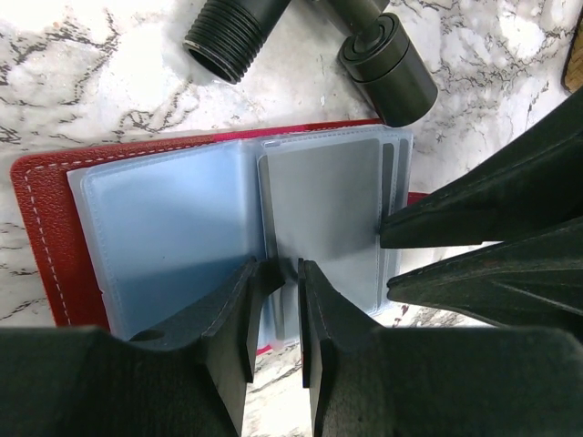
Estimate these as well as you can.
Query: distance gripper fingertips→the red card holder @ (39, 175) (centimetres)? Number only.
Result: 8.8
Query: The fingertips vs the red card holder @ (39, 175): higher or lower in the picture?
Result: lower
